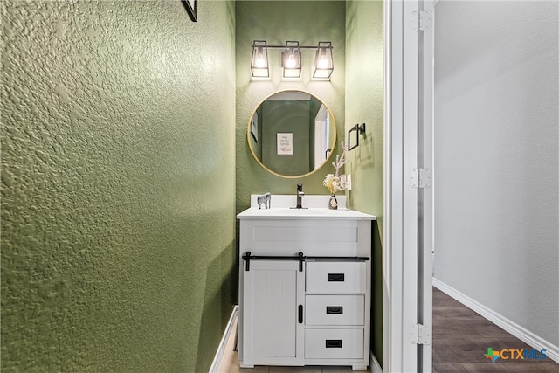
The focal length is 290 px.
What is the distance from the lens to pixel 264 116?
8.20 feet

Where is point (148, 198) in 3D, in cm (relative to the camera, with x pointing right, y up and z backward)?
(-35, -3, -78)

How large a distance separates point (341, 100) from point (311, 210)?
1.00 m

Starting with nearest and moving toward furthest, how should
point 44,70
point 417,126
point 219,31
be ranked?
point 44,70
point 417,126
point 219,31

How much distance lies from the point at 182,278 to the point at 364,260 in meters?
1.03

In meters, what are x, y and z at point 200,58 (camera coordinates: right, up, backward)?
(-0.35, 0.57, -1.30)

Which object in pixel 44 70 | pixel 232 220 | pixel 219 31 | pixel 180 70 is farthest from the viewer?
pixel 232 220

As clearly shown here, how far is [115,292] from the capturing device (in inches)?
24.4

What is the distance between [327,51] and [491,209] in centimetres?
177

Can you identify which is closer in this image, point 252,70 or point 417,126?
point 417,126

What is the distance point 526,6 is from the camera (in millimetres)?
1938

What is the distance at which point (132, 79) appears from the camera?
683 mm

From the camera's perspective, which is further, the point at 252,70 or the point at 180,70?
the point at 252,70

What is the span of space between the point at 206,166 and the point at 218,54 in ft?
2.39

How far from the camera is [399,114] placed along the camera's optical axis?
1431mm

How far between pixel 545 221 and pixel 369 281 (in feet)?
3.88

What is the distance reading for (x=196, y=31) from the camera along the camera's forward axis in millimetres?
1239

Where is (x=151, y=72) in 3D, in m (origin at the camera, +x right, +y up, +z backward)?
(-0.34, 0.30, -0.79)

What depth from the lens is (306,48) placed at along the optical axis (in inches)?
96.3

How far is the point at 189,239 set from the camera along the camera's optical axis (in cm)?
116

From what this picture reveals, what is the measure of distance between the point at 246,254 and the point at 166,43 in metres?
1.14

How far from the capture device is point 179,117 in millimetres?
1027

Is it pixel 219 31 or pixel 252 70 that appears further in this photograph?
pixel 252 70
